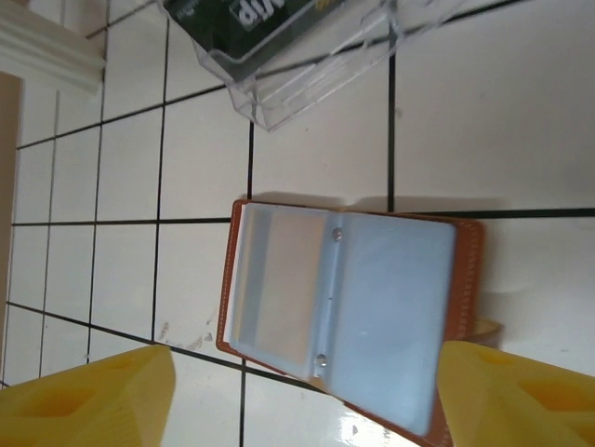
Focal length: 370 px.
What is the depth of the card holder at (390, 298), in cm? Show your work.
Real size: about 9.9 cm
Edge pixels: (350, 406), (369, 214)
Size in the image = sqrt((369 - 350)^2 + (406 - 214)^2) = 193 px
Distance from the camera = focal length * real size / size in the image = 370 * 9.9 / 193 = 19.0 cm
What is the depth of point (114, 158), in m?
0.348
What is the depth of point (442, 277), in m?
0.165
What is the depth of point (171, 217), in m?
0.297
